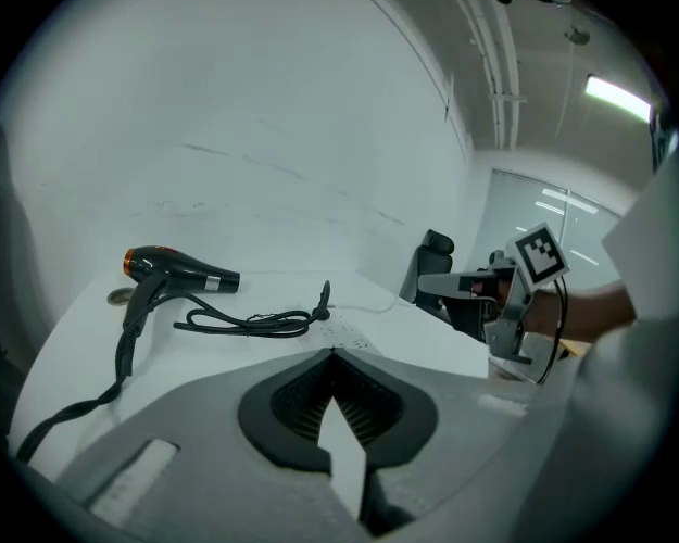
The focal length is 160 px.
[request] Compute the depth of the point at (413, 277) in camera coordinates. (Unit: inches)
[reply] Roughly 51.2 inches.
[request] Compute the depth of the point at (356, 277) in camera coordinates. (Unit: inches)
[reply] Roughly 28.2 inches.
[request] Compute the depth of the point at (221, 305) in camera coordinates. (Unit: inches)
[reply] Roughly 11.1 inches.
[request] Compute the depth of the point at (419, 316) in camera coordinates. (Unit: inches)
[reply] Roughly 19.6 inches.
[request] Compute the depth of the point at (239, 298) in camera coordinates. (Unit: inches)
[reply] Roughly 12.9 inches.
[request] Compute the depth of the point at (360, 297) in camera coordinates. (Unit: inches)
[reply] Roughly 20.6 inches.
